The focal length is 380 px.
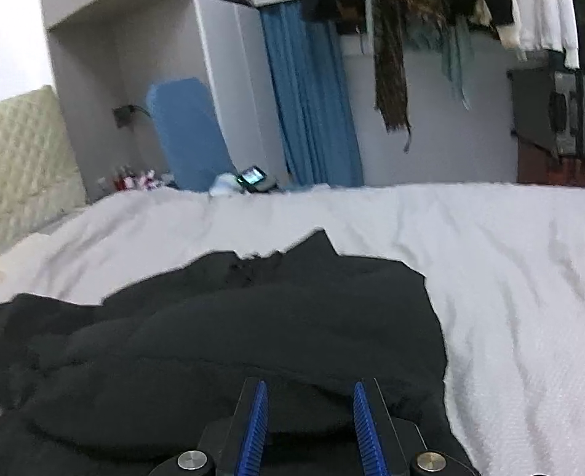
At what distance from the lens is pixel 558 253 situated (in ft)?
1.559

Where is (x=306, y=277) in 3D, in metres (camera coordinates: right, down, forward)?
(0.018, 0.049, 0.475)

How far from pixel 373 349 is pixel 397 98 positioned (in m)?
1.245

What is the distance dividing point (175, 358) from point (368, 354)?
15.1 cm

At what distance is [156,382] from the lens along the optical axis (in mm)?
267

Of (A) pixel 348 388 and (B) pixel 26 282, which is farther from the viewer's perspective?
(B) pixel 26 282

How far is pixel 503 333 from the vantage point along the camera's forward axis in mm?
364

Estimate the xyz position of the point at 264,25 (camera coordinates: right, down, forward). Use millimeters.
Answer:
(-164, -1216, 1909)

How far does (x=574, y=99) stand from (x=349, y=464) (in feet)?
5.882

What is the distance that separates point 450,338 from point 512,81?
2.049 m

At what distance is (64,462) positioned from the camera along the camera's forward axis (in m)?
0.261

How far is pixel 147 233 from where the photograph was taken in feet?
2.760

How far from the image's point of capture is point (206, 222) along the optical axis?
835 millimetres

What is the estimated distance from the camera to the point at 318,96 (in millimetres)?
2046

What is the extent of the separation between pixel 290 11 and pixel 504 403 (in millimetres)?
2131

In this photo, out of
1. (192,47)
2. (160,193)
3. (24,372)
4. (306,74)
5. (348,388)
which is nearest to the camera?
(348,388)

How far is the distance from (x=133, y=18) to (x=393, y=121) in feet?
3.774

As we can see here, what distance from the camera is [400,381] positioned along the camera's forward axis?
8.95 inches

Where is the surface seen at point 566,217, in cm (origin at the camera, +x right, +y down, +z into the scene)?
(51.0, -5.7, 57.6)

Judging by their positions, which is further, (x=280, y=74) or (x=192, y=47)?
(x=280, y=74)

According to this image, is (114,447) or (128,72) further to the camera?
(128,72)

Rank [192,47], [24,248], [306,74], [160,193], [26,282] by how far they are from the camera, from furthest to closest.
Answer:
[306,74], [192,47], [160,193], [24,248], [26,282]

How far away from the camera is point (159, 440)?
24.1cm
